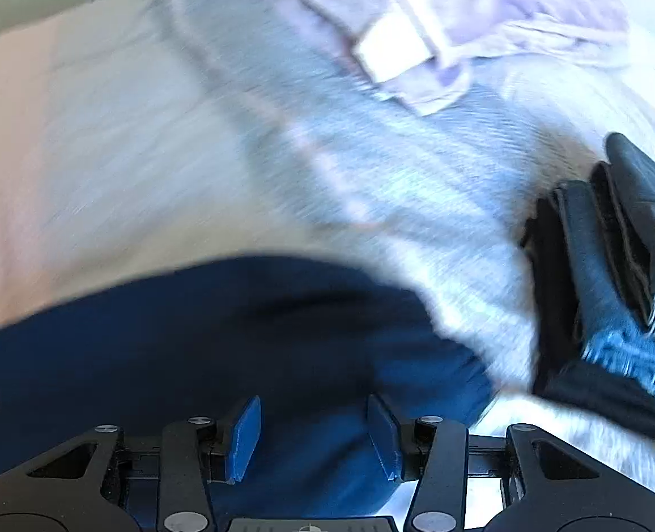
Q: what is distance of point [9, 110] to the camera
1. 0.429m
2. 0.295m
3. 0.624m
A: 1. 0.429m
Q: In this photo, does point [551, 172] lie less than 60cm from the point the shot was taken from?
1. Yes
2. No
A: 1. Yes
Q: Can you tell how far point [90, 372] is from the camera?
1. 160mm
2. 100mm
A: 1. 160mm
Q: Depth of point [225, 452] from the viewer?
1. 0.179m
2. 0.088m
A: 2. 0.088m
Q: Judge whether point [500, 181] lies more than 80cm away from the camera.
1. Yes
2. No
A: 2. No
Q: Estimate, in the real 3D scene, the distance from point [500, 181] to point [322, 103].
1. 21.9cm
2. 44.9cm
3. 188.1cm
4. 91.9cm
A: 1. 21.9cm
